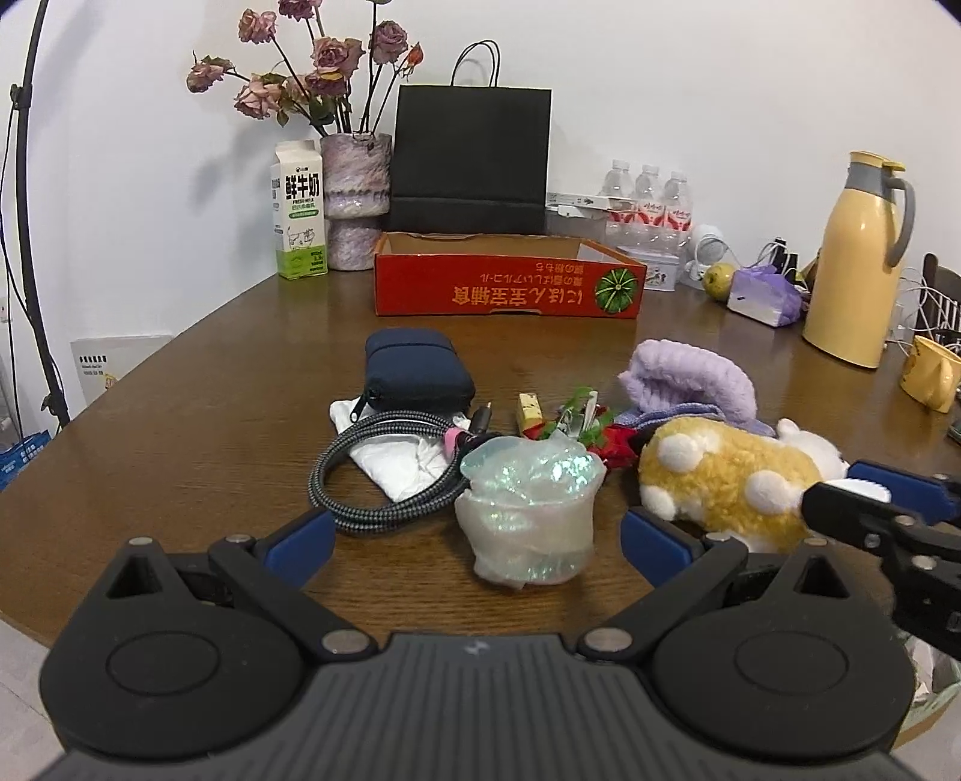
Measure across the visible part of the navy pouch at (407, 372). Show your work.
Actual size ≈ 6.7 cm
Opposite edges: (365, 375), (465, 368)
Size in the image = √((465 - 365)² + (375 - 368)²) = 100 px
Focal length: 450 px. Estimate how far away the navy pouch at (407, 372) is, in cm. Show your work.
Distance = focal length · actual size / size in the image = 450 · 6.7 / 100 = 30.1 cm
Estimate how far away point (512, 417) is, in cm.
30.7
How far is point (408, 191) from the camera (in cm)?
67.1
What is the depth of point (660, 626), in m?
0.062
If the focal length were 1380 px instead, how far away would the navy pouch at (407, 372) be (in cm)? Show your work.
Distance = focal length · actual size / size in the image = 1380 · 6.7 / 100 = 92.5 cm
